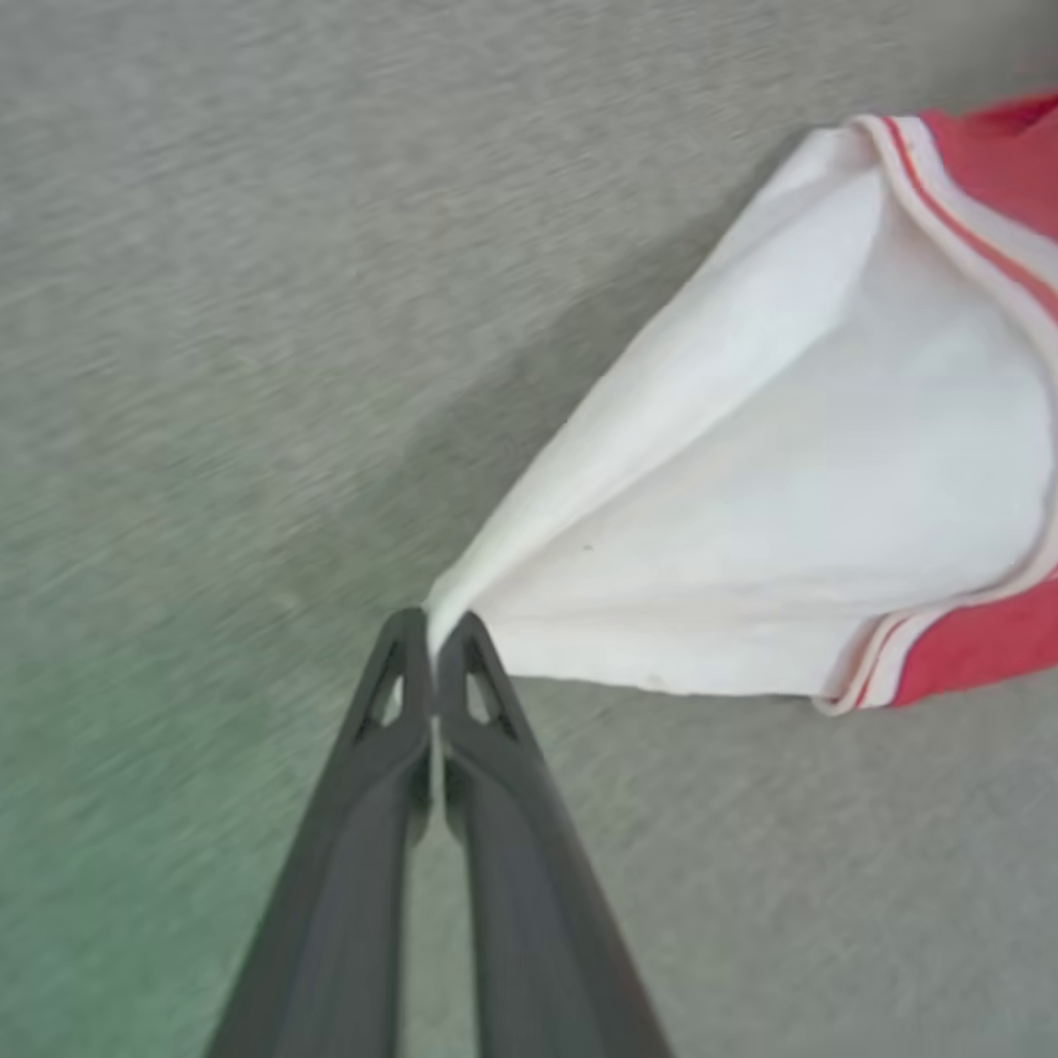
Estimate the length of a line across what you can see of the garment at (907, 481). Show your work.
True span ≈ 14.2 cm
Endpoints: (907, 116), (907, 704)
Apparent span = 704 - 116 = 588 px
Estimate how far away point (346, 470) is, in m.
0.143
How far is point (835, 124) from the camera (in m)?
0.194
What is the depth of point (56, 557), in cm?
12.8
